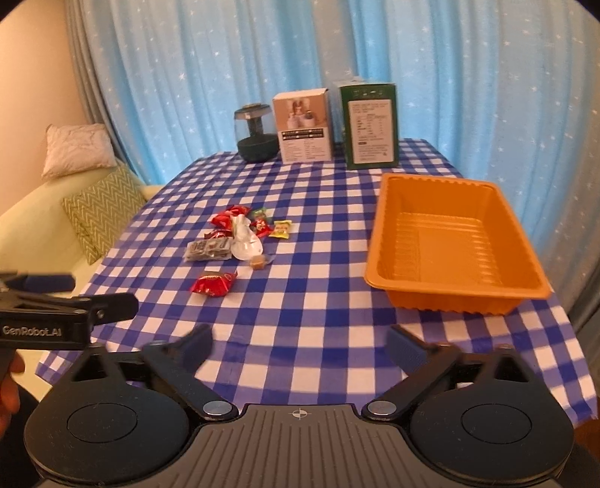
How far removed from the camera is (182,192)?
692 mm

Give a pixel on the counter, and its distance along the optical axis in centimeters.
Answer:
[308,300], 35.1 centimeters

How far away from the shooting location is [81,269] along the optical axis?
3.620 ft

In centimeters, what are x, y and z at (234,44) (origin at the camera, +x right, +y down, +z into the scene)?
(-23.8, -79.5, 79.3)

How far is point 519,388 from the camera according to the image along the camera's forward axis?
0.170ft

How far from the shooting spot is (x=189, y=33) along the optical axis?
796mm

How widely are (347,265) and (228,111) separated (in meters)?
0.941

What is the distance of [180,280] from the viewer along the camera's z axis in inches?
16.53

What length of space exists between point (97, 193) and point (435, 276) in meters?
1.418

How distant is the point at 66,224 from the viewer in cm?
102.6

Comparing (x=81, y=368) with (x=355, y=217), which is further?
(x=355, y=217)

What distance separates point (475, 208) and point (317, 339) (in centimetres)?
35.7

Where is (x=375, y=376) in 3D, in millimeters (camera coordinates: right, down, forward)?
(76, 116, 258)

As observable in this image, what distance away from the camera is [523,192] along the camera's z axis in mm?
732

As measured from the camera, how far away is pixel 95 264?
1119mm

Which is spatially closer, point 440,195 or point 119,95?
point 440,195

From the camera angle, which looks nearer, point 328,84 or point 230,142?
point 328,84

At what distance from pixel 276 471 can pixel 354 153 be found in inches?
25.53
